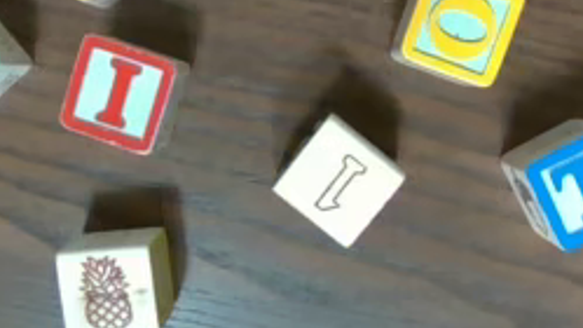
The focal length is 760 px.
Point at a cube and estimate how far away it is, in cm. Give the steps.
Position in the image: (462, 17)
Opposite edges: (408, 7), (509, 44)
Size in the image = √((509 − 408)² + (44 − 7)²) = 108 px
Real size ≈ 3.2 cm
Distance = focal length × real size ÷ size in the image = 760 × 3.2 ÷ 108 = 22.5 cm
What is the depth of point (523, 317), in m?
0.269
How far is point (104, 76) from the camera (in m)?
0.230
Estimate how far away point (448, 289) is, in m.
0.269
